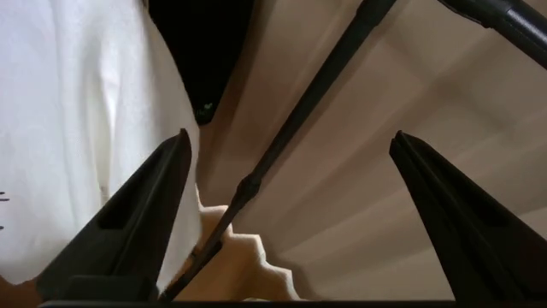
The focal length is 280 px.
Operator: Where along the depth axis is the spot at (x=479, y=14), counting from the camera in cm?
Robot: 17.9
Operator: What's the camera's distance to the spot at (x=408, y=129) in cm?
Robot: 52.6
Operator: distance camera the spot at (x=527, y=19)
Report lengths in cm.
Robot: 17.1
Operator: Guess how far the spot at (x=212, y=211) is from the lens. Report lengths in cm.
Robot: 120.2
